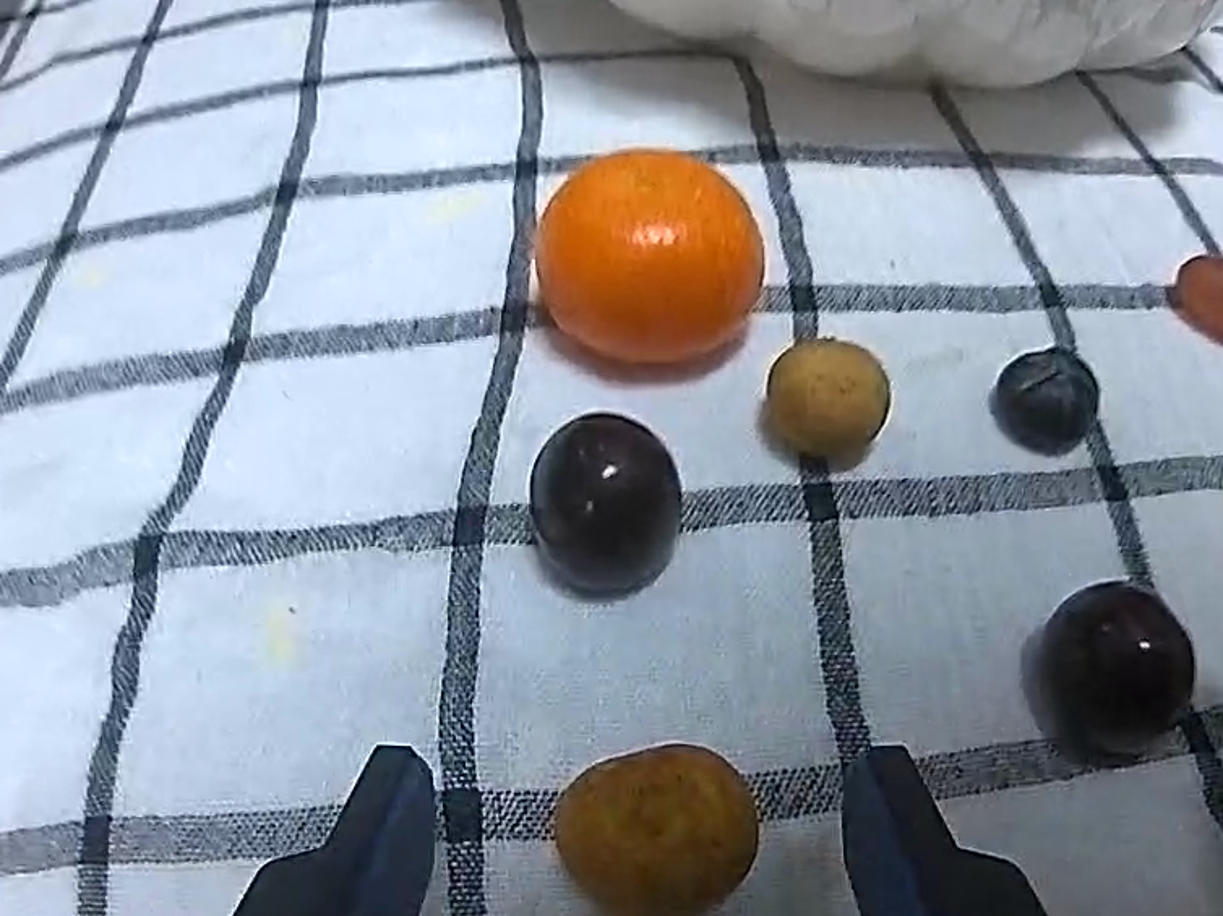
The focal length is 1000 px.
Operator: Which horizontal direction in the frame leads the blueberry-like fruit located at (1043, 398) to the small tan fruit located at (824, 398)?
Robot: left
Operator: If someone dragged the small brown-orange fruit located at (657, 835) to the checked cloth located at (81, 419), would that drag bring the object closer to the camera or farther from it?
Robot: farther
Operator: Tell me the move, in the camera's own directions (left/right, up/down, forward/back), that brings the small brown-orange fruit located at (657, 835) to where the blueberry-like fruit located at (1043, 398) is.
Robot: 78 mm right, 66 mm up, 56 mm forward
